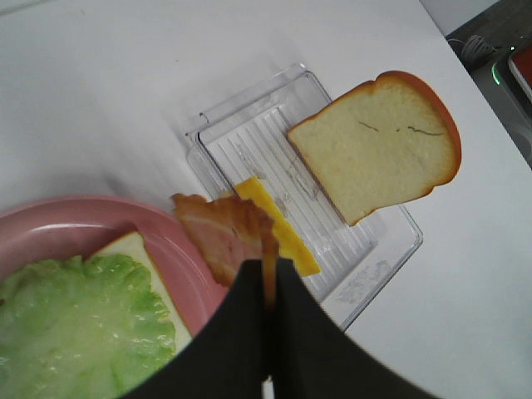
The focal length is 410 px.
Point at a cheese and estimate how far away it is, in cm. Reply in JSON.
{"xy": [293, 248], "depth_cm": 28.2}
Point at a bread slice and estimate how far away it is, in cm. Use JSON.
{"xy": [379, 147], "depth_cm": 32.9}
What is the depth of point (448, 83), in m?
0.527
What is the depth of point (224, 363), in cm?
6.9
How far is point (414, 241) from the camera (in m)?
0.371
